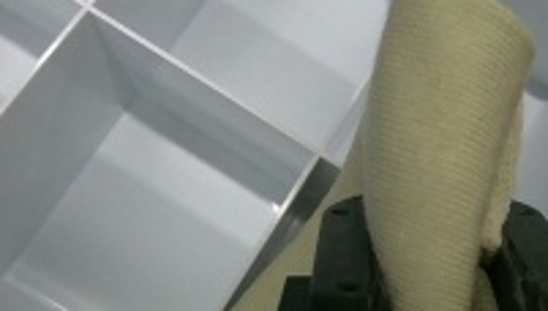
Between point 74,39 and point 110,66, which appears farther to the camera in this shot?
point 110,66

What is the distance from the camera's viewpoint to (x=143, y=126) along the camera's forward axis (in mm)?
196

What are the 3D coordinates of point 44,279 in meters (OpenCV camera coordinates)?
(-0.067, 0.037, 0.186)

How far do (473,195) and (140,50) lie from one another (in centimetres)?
9.8

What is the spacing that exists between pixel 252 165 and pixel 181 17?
0.169 ft

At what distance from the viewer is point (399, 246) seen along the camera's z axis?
8.6 cm

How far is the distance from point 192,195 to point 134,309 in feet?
0.126

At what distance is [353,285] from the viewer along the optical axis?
0.078 m

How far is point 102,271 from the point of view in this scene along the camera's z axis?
0.187 meters

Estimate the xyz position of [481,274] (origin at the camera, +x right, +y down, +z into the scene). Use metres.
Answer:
(0.033, 0.019, 0.090)

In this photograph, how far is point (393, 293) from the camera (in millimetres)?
85

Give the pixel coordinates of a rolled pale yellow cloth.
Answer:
(451, 140)

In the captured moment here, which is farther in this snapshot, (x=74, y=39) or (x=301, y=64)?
(x=301, y=64)

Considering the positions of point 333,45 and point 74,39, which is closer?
point 74,39

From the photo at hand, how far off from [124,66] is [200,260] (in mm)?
61

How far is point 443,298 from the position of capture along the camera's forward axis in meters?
0.083

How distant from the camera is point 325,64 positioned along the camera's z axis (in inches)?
7.94

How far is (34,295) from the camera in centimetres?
18.4
